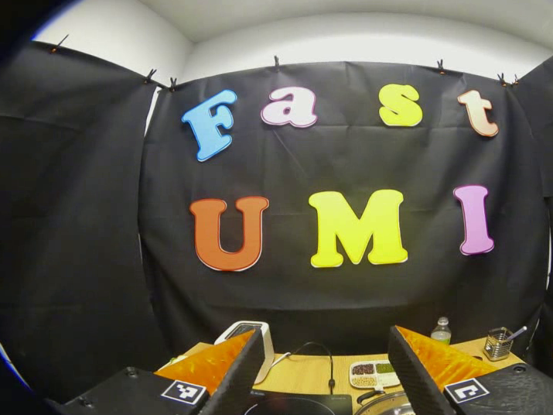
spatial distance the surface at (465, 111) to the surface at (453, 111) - 7.4 centimeters
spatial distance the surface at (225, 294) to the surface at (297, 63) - 121.7 centimeters
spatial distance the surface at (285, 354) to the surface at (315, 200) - 63.2 centimeters
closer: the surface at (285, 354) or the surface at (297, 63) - the surface at (285, 354)
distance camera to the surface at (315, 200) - 86.4 centimeters
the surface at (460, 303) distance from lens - 67.8 centimeters
